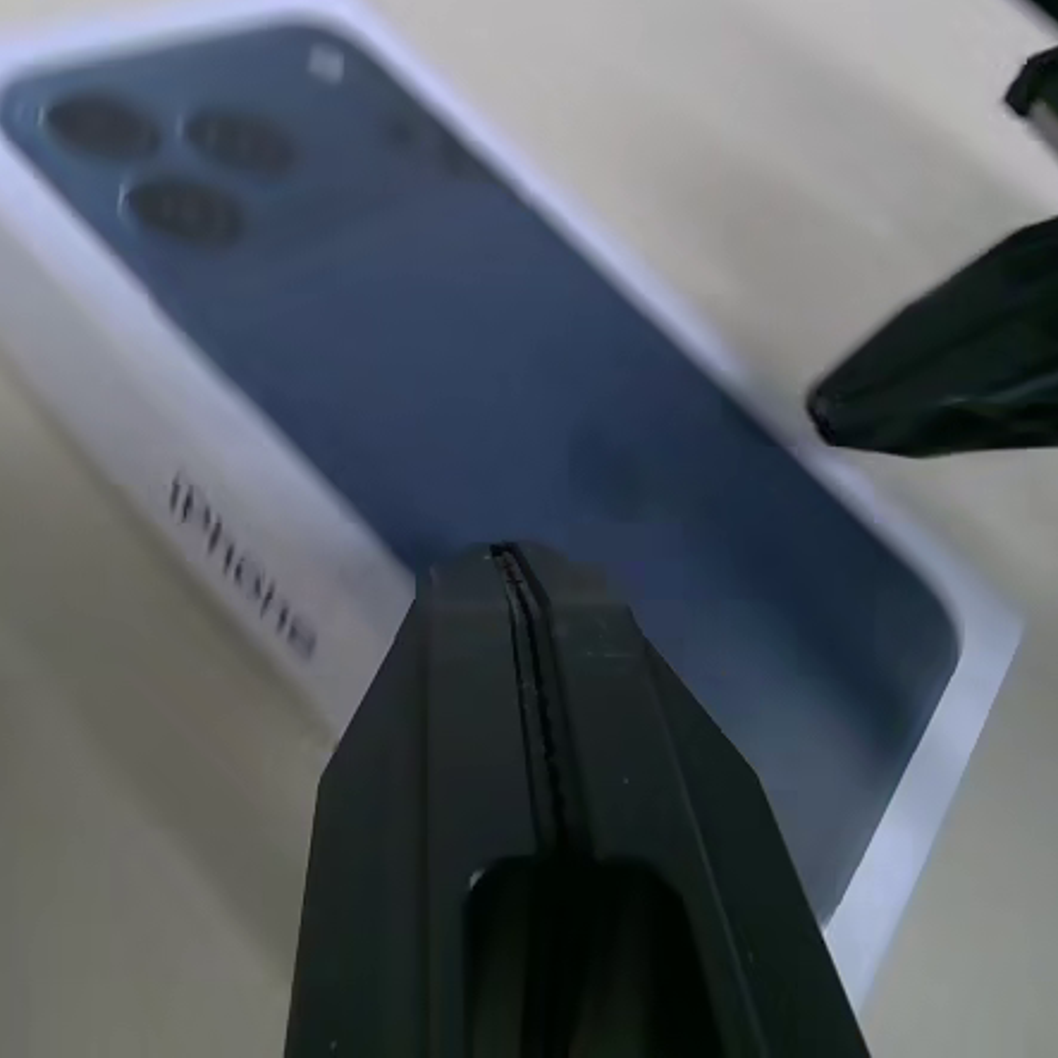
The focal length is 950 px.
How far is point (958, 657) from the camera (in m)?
0.137
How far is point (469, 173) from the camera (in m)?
0.155
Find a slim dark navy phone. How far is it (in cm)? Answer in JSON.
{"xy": [254, 120], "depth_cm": 14.3}
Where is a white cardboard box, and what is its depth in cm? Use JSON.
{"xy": [263, 531], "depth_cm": 11.3}
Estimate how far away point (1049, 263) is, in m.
0.142
